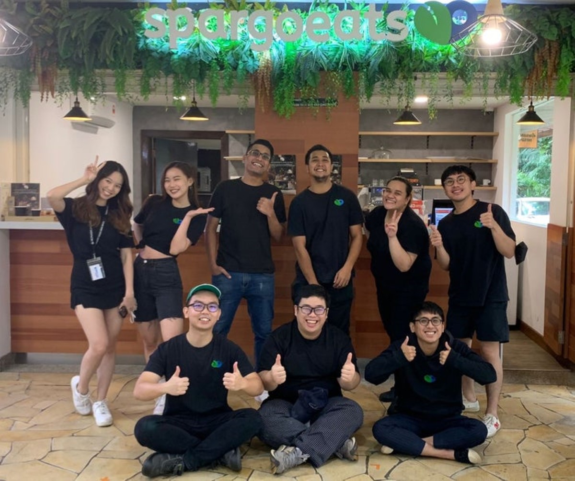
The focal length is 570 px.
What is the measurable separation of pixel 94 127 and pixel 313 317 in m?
5.48

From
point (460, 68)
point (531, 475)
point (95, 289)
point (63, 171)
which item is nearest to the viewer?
point (531, 475)

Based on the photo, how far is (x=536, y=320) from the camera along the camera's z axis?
16.6 feet

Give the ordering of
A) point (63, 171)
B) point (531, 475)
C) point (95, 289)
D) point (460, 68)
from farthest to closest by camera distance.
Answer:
point (63, 171) → point (460, 68) → point (95, 289) → point (531, 475)

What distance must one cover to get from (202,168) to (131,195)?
130cm

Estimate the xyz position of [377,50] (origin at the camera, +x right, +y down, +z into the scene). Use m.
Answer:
(0.60, -1.26, 3.77)

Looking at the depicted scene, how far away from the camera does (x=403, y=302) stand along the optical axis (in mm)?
3377

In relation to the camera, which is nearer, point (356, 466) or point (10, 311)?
point (356, 466)

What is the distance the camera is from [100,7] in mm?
3912

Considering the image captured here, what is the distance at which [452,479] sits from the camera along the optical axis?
261 cm

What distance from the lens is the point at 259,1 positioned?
390cm

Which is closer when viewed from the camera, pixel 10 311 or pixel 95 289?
pixel 95 289

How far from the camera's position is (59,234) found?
4250 mm

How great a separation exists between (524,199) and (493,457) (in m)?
4.17

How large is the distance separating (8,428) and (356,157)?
9.18ft

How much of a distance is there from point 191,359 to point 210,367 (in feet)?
0.32

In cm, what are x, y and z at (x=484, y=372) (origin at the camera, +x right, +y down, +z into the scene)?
(99, 66, 286)

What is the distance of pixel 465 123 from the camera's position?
26.5 ft

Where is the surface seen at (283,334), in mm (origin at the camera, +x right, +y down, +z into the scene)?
(-21, 490, 2959)

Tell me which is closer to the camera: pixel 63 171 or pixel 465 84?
pixel 465 84

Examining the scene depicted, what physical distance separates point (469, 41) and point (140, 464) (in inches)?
122

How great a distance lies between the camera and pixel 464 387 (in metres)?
3.51

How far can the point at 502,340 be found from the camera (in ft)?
10.4
